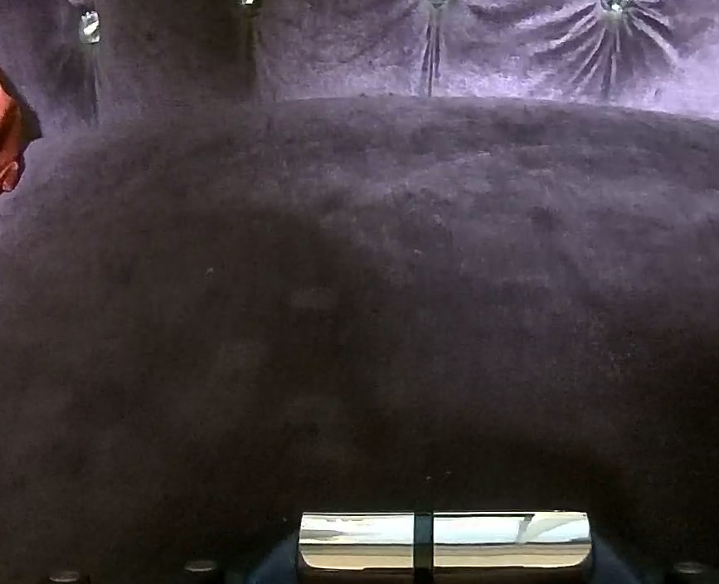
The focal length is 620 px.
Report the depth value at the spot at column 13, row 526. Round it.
Roughly 15 centimetres

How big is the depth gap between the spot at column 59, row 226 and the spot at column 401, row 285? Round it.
Roughly 4 centimetres

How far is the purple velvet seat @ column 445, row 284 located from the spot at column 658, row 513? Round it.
Roughly 10 centimetres

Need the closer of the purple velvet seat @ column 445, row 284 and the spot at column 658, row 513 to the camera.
The spot at column 658, row 513

